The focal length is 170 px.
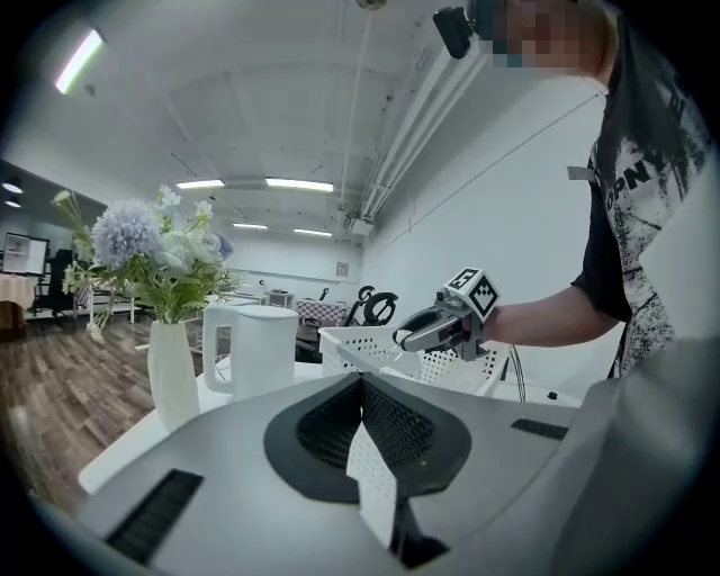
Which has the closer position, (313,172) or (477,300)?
(477,300)

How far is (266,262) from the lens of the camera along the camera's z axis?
5.906 meters

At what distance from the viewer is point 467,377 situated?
356mm

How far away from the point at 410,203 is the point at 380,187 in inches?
21.63

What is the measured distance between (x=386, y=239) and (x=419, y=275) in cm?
181.7

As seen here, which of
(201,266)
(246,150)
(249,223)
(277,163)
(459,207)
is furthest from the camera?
(249,223)

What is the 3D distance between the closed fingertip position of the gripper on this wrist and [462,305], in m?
0.231

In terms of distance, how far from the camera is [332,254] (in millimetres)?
6204

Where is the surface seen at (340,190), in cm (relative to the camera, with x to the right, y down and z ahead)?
(-47.8, -258.4, 400.1)

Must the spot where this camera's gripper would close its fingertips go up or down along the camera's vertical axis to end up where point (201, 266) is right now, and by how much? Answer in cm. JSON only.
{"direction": "up", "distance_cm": 8.2}

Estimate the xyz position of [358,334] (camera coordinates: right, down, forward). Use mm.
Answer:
(-1, 91, 347)

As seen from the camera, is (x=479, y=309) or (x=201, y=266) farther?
(x=479, y=309)

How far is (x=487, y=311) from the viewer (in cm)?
24.8

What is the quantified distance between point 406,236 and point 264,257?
17.769 ft

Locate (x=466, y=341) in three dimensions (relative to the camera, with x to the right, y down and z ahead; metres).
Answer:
(0.190, 0.090, 0.266)

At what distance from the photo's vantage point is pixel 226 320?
0.881 ft

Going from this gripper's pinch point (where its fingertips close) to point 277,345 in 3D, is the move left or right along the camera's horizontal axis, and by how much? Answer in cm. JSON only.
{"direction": "left", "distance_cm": 17.0}

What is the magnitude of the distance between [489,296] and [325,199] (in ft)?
16.597

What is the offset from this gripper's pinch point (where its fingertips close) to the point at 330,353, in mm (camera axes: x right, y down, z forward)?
(-54, 47, 150)

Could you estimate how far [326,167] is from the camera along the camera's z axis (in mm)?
3163

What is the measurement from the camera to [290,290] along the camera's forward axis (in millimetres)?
6141

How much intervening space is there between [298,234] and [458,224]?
18.902 feet

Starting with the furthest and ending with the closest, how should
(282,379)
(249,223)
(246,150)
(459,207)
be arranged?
(249,223) > (246,150) > (459,207) > (282,379)

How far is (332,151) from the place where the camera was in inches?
106.10

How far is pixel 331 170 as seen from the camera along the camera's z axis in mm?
3280

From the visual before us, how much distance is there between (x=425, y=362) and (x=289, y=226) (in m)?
6.283

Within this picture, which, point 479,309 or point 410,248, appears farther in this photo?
point 410,248
